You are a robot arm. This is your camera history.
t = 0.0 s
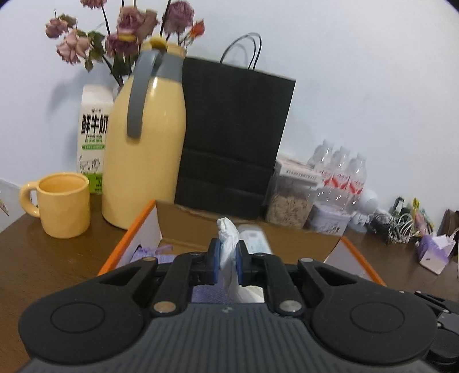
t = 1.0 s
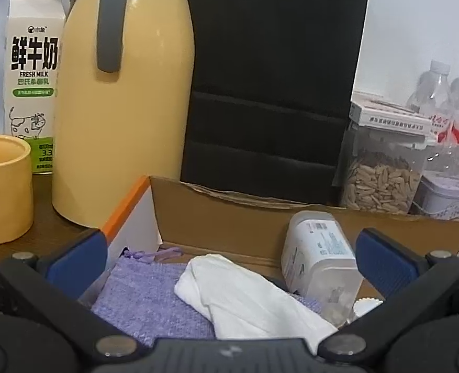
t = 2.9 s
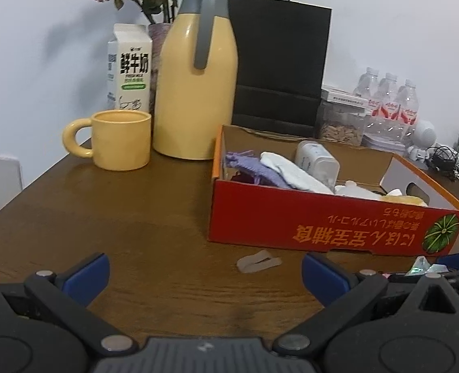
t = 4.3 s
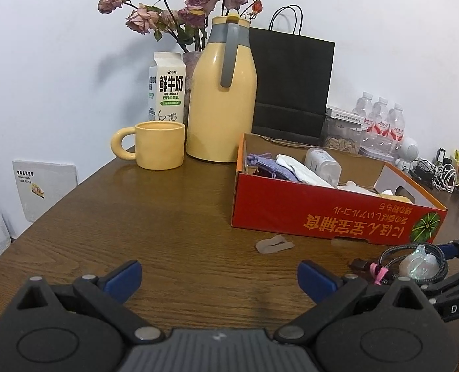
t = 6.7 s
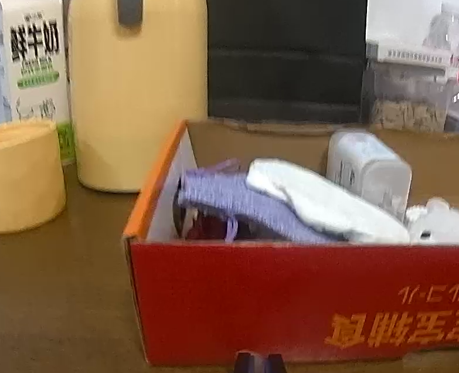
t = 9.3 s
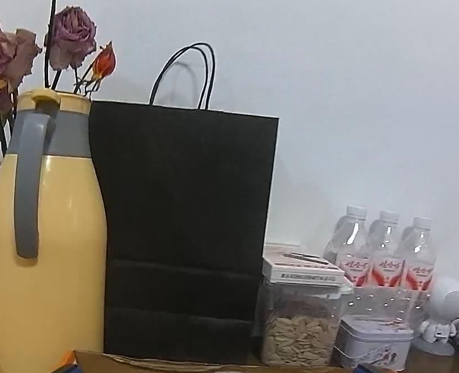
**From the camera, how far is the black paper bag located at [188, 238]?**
The camera is 20.3 in from the black paper bag located at [188, 238].

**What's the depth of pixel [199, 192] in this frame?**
The camera is 20.4 in from pixel [199, 192].

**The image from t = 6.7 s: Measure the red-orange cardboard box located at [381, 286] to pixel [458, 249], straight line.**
Around 1.5 in.

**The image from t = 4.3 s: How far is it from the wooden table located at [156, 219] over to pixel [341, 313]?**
roughly 10.2 in

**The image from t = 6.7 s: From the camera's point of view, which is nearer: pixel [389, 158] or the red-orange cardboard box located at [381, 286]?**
The red-orange cardboard box located at [381, 286] is nearer the lens.

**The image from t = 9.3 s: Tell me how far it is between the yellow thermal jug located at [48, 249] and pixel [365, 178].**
That's roughly 19.8 in.

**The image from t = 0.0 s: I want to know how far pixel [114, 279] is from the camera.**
It's roughly 2.9 in from the lens.

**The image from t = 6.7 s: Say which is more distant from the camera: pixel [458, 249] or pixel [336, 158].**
Pixel [336, 158], by depth.

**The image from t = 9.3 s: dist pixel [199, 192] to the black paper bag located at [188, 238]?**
About 2.3 in apart.

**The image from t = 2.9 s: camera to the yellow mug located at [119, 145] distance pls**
The camera is 16.5 in from the yellow mug located at [119, 145].

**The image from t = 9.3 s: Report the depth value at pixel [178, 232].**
I'd say 20.3 in.

